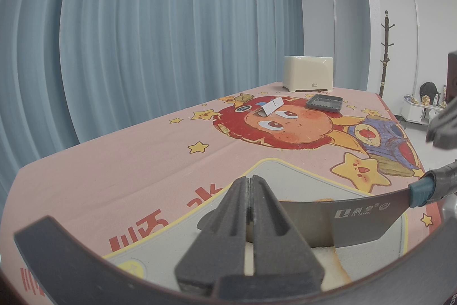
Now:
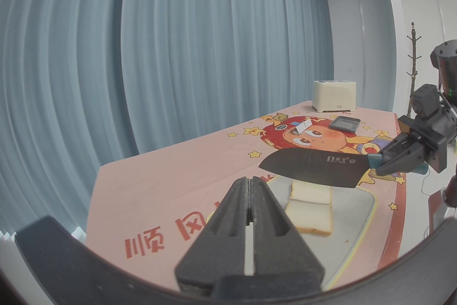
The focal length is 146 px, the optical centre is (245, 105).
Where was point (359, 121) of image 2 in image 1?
[341, 100]
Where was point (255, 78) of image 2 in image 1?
[219, 59]
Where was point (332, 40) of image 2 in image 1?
[303, 26]
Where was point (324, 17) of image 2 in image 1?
[295, 2]
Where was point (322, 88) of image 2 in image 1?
[296, 64]
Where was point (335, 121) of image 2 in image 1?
[312, 100]
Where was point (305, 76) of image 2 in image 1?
[275, 60]
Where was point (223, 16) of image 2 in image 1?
out of view
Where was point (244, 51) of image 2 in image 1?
[206, 28]
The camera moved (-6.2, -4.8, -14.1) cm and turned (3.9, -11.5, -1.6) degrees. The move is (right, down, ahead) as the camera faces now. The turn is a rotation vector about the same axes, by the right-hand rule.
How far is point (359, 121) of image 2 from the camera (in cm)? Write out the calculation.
Match in image 1: (341, 100)
Lens distortion: too large to triangulate
Depth by eye ≈ 52.1 cm
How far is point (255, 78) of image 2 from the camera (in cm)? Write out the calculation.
Match in image 1: (219, 59)
Lens distortion: small
Corrected for the turn = (219, 59) rotated by (-3.9, 11.5, 1.6) degrees = (250, 70)
Parallax in y = 70 - 78 = -8 px, too small to triangulate
Depth by eye ≈ 134.4 cm
